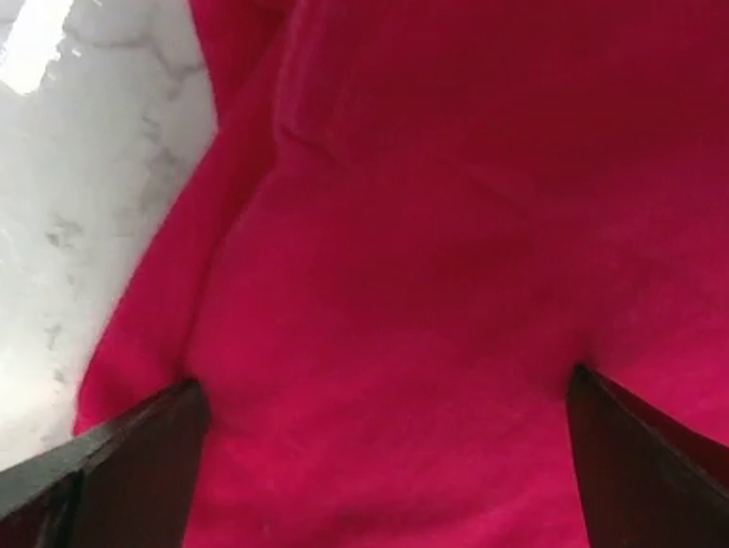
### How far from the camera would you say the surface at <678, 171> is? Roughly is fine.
0.12 m

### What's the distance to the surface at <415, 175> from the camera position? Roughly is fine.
0.12 m

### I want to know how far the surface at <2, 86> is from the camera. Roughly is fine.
0.11 m

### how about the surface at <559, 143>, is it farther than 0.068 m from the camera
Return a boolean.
True

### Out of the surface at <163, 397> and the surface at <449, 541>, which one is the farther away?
The surface at <449, 541>

